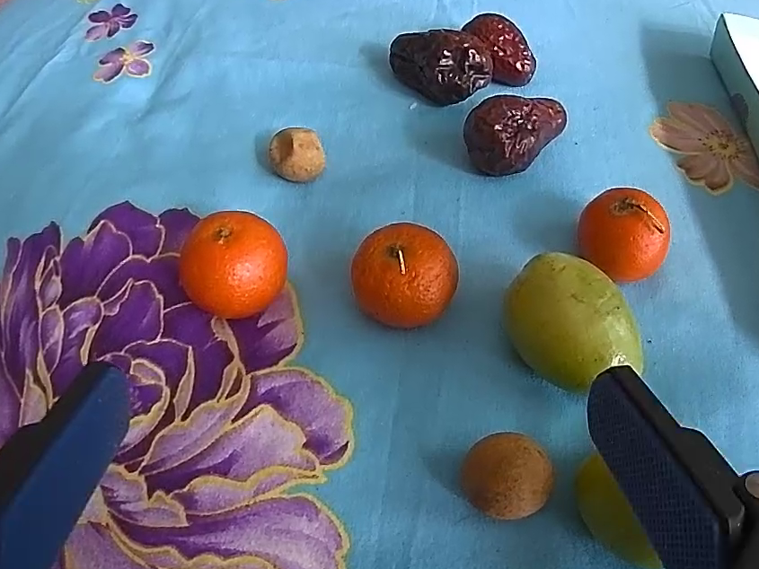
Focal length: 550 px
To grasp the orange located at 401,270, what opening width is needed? 3.4 centimetres.
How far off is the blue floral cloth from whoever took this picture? 13.3 centimetres.
